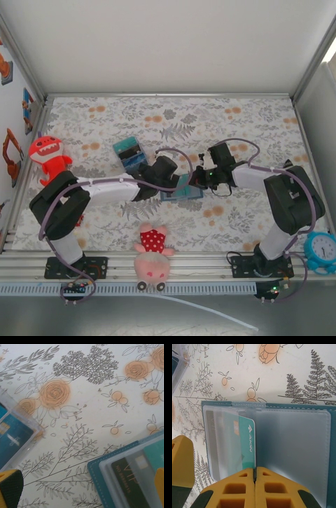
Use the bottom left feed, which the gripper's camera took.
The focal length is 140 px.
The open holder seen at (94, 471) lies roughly 0.05 m from the fingertips.
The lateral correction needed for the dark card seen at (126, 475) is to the right.
